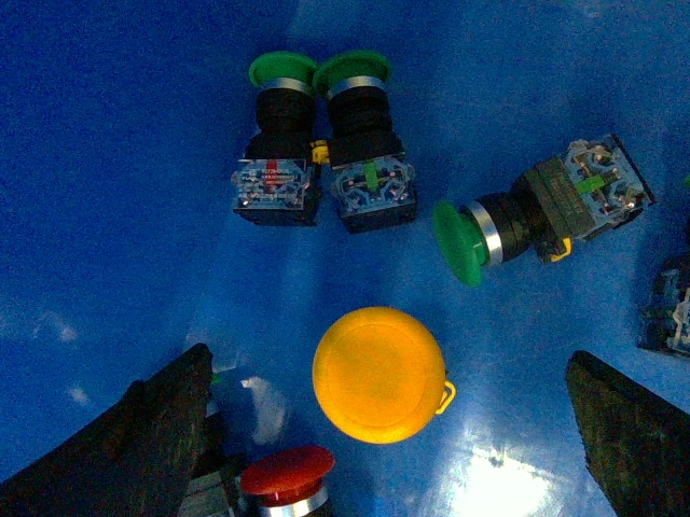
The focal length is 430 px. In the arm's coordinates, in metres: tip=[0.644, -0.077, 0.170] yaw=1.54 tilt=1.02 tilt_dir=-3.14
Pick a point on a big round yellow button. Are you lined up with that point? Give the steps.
Big round yellow button: at (380, 366)
Going straight down, the gripper lands at: (379, 375)
Offset right in the image ≈ 0.000 m
Offset up in the image ≈ 0.003 m
Image right, in the arm's axes = (cos(yaw), sin(yaw)) = (cos(1.54), sin(1.54)) = (0.031, 1.000)
Image up, in the arm's axes = (-sin(yaw), cos(yaw)) = (-1.000, 0.031)
Move = offset right × image right + offset up × image up = 0.000 × (0.031, 1.000) + 0.003 × (-1.000, 0.031) = (-0.003, 0.000) m
Target = tip + move = (0.644, -0.077) + (-0.003, 0.000) = (0.641, -0.077) m
Length of the move = √((-0.003)² + 0.000²) = 0.003 m
Lined up (within 0.02 m)? 0.003 < 0.02, so yes
